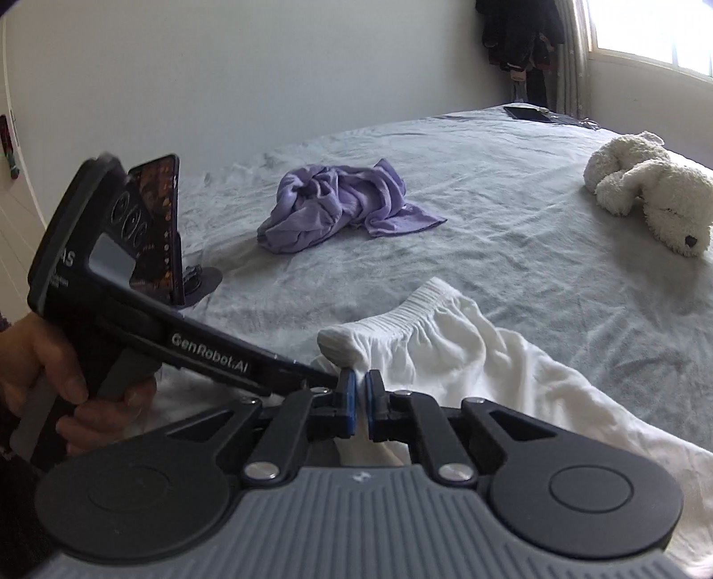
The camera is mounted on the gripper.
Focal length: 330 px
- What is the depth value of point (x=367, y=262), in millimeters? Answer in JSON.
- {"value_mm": 326}
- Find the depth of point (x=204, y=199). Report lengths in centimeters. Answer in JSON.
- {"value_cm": 60.6}
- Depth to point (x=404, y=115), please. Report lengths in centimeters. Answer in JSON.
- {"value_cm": 173.8}
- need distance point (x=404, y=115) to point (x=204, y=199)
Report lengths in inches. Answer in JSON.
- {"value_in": 60.6}
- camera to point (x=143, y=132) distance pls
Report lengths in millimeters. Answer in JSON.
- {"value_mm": 1059}
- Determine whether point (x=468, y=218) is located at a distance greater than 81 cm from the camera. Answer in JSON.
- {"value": false}
